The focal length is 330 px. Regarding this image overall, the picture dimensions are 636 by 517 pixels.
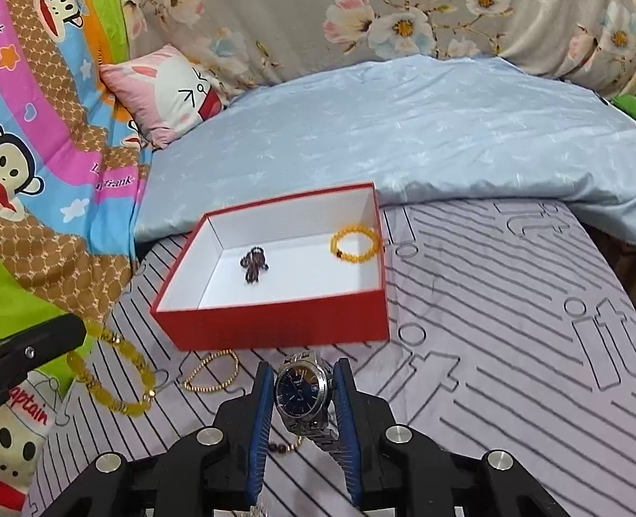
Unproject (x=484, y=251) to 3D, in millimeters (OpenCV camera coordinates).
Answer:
(190, -12, 352)

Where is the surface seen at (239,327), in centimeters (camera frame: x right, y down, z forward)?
(-7.3, 6.3, 30.1)

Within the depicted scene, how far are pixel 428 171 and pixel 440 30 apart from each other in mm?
823

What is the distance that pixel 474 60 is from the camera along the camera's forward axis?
35.97 inches

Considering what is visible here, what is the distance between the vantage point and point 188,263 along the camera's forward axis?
38.5cm

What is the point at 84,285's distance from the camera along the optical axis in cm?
48.1

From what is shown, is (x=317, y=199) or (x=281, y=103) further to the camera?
(x=281, y=103)

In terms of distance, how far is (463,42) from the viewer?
899mm

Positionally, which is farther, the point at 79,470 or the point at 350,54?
the point at 350,54

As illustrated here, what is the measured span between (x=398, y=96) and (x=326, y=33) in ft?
1.402

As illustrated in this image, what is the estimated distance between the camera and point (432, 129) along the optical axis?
22.47 inches

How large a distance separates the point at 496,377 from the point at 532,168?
34.2 centimetres

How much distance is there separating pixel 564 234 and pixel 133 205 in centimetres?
71.4

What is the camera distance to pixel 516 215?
15.35 inches

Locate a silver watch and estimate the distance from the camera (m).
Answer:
[305,397], 0.103 m

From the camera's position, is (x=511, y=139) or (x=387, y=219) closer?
(x=387, y=219)

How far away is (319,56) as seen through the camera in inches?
40.13

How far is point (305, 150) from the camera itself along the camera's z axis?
0.594m
